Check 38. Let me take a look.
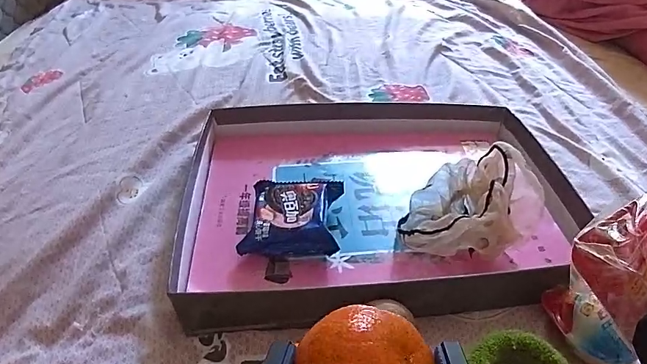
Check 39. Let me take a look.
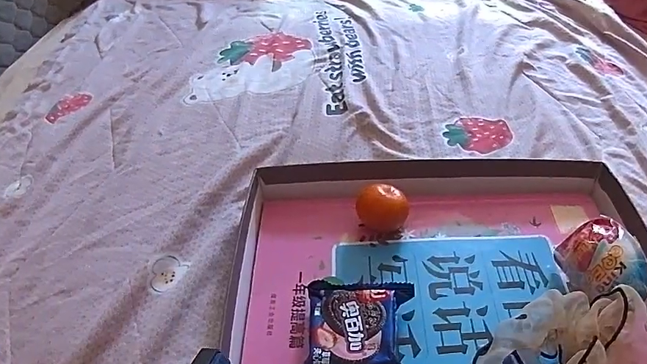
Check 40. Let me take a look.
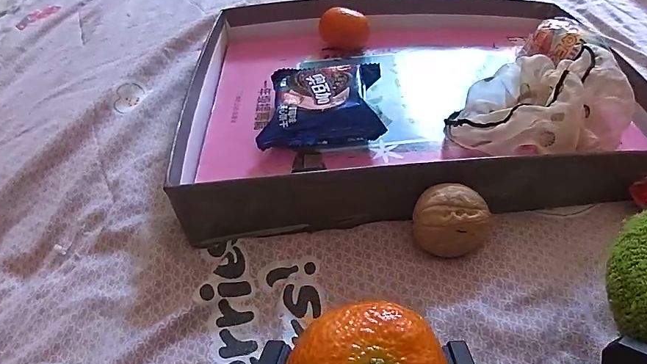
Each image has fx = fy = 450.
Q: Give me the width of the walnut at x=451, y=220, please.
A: 35 mm
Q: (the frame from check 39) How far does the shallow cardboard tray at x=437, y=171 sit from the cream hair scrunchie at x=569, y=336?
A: 175 mm
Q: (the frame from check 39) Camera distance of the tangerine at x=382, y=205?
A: 324 mm
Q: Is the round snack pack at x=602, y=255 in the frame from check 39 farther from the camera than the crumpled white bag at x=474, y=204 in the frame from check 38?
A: no
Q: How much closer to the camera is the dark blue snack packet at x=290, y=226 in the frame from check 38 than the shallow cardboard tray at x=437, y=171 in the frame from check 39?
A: 65 mm
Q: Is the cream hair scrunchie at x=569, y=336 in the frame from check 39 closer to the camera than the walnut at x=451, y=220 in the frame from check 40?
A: no
